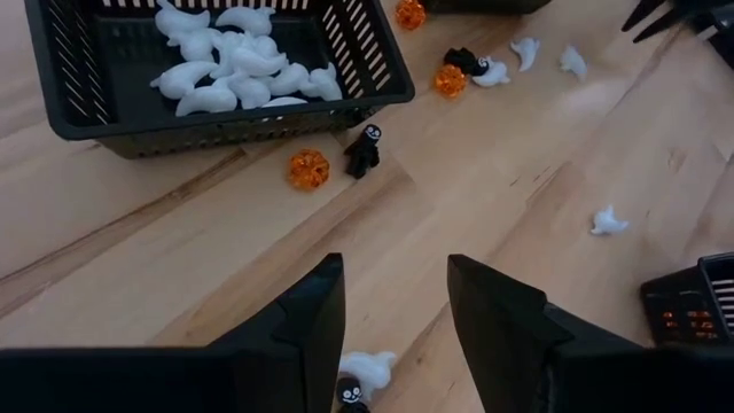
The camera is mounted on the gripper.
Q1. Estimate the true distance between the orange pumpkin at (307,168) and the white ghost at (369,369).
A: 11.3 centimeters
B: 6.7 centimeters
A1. A: 11.3 centimeters

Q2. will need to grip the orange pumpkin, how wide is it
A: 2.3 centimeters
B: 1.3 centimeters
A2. A: 2.3 centimeters

